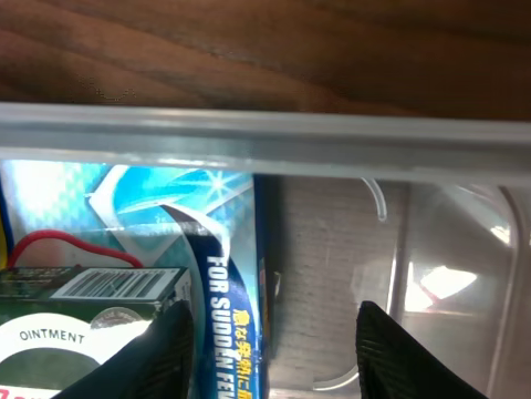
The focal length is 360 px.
Question: From the jaws, how far left or right is the dark green carton located at (42, 320)? A rough figure will do. Answer in a sentence.
Answer: The lateral move that lines the hand up with the dark green carton located at (42, 320) is 68 mm left.

Question: How far forward, along the gripper's axis, is the dark green carton located at (42, 320) from the tips of the jaws? A rough figure will do. Answer in a sentence.
Answer: The approach depth from the fingertips to the dark green carton located at (42, 320) is about 7 mm.

